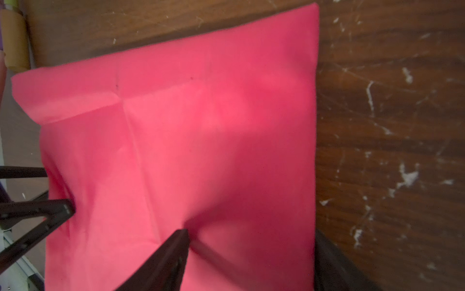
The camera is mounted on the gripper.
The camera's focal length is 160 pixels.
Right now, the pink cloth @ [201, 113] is 7.1 centimetres from the gripper tips.
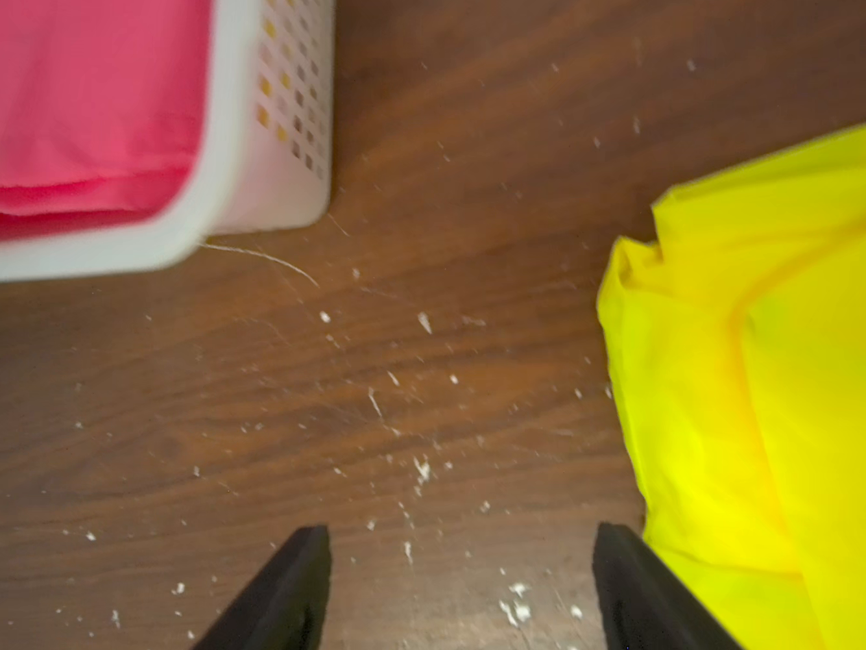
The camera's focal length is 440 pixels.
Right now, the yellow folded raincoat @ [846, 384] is 13.5 centimetres from the gripper tips.
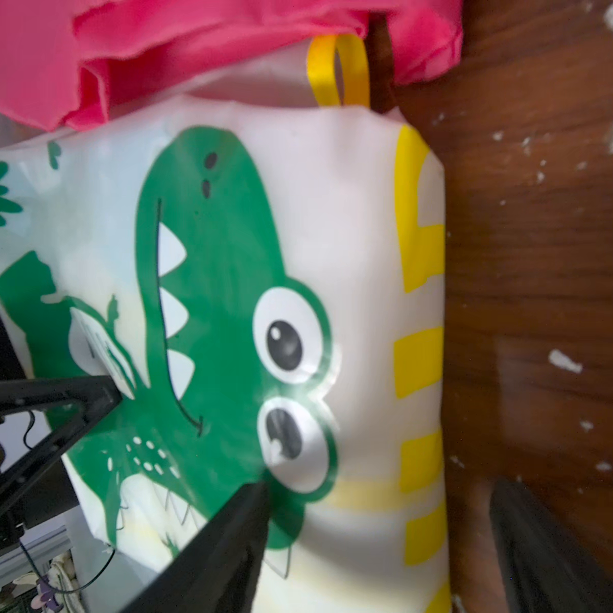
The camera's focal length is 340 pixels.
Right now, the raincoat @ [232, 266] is 7.2 centimetres from the gripper tips.
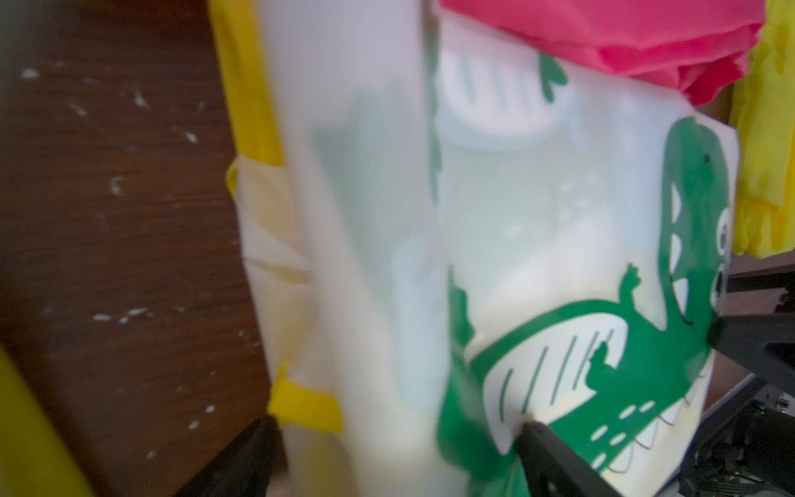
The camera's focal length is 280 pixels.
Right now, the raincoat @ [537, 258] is 6.8 centimetres from the gripper tips.
